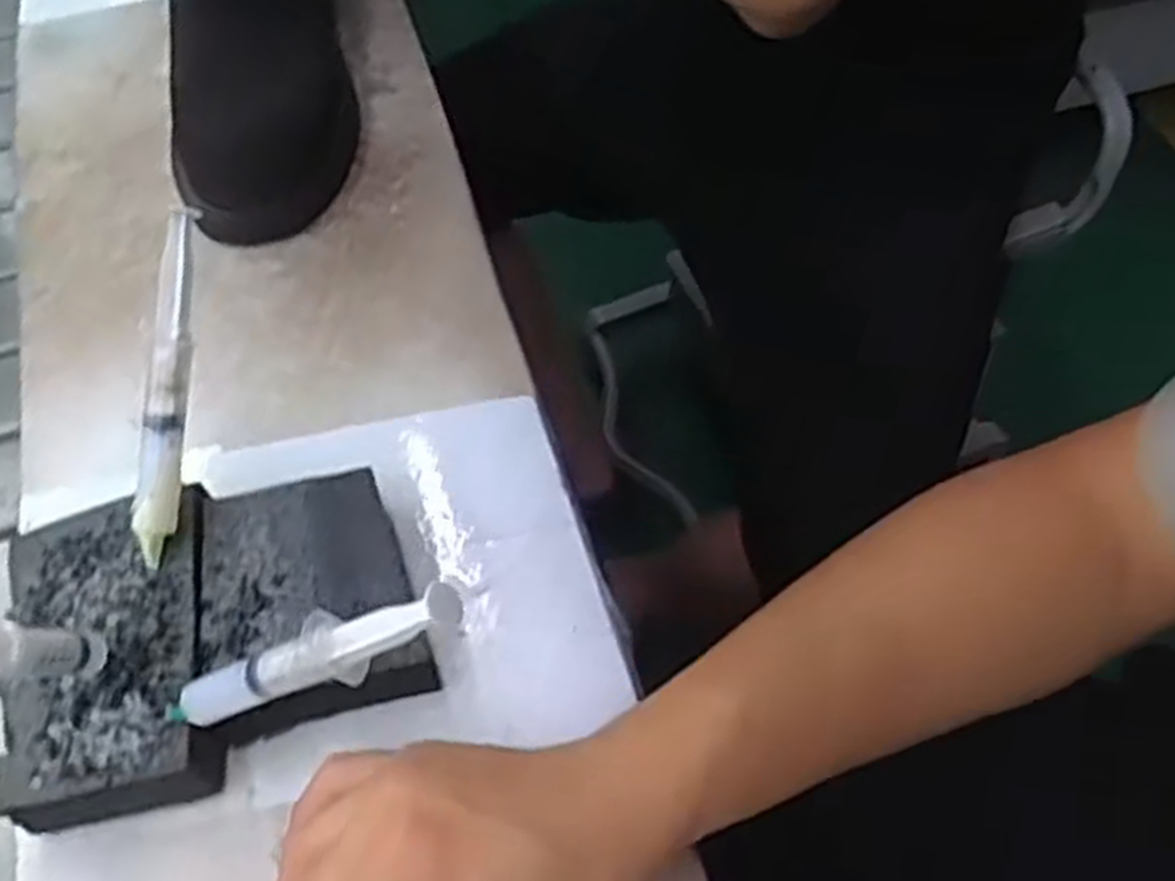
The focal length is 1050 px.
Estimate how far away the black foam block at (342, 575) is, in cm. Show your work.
Endpoints: (267, 488), (330, 715)
Physical span: about 10.0 cm
Span in pixels = sqrt((330 - 267)^2 + (715 - 488)^2) = 236 px
Distance = focal length * physical span / span in pixels = 1050 * 10.0 / 236 = 44.5 cm
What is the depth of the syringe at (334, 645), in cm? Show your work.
Endpoints: (180, 693), (463, 615)
Physical span: about 10.1 cm
Span in pixels = sqrt((463 - 180)^2 + (693 - 615)^2) = 294 px
Distance = focal length * physical span / span in pixels = 1050 * 10.1 / 294 = 36.1 cm
